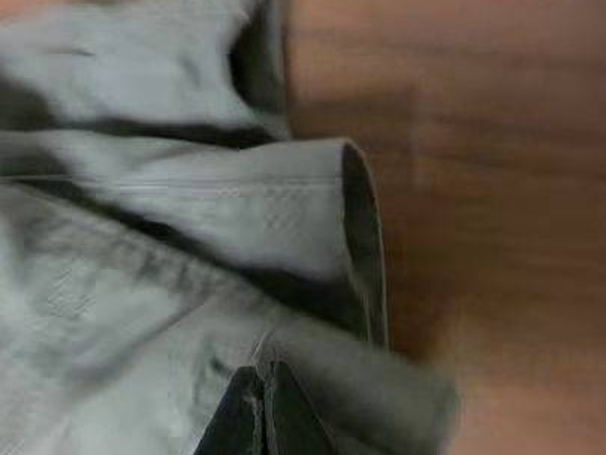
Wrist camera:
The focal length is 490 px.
Depth of the surface at (323, 29) from the viewer? Answer in a sentence. Its depth is about 0.147 m.
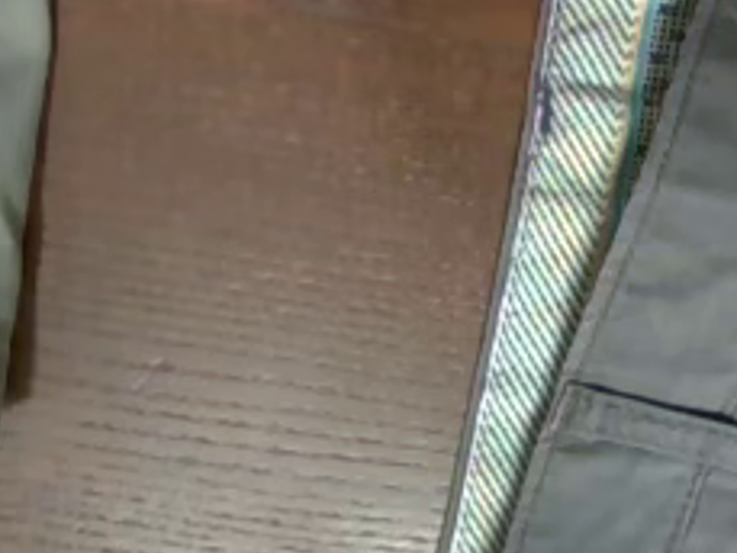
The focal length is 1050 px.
Depth of the surface at (230, 393) from the viewer? Answer in a sentence. Its depth is about 0.227 m.
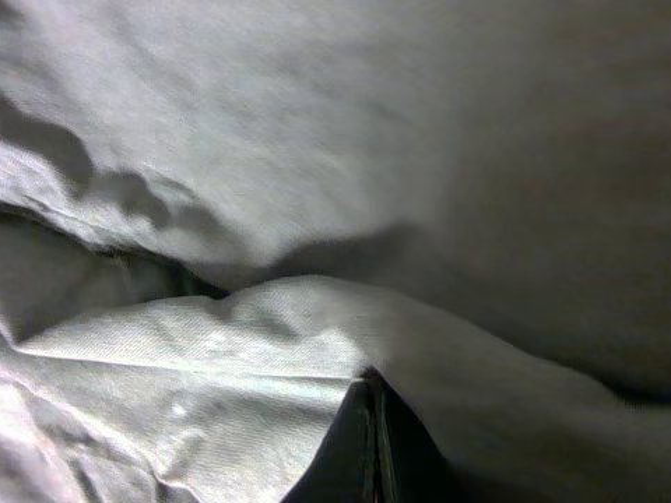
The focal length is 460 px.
Depth of the surface at (462, 350) from the viewer? Answer in a sentence. Its depth is about 0.088 m.
